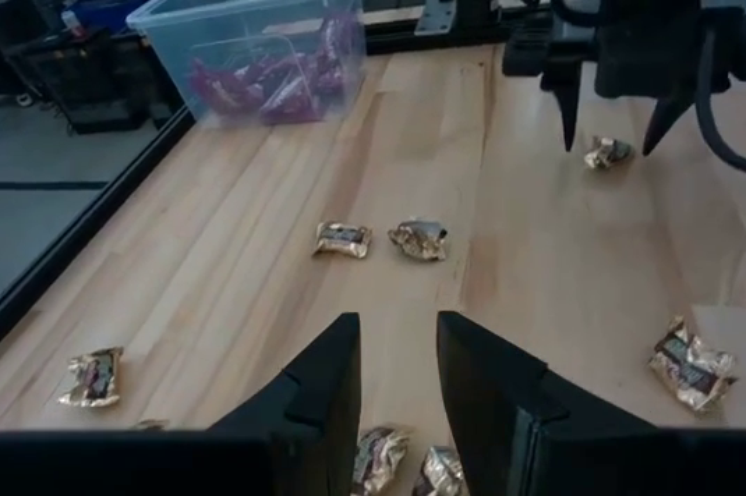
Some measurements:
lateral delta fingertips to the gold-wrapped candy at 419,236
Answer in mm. Probably 41 mm right.
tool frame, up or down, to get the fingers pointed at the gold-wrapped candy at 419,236 It's down in the gripper's frame.
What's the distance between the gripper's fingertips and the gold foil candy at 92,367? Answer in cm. It's 29.3 cm.
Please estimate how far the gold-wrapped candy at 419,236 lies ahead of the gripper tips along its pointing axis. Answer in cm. Approx. 24.0 cm.
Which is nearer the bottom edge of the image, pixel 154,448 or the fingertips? Pixel 154,448 is closer to the bottom edge than the fingertips.
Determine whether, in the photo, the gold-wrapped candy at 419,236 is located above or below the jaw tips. In the photo, the gold-wrapped candy at 419,236 is above the jaw tips.
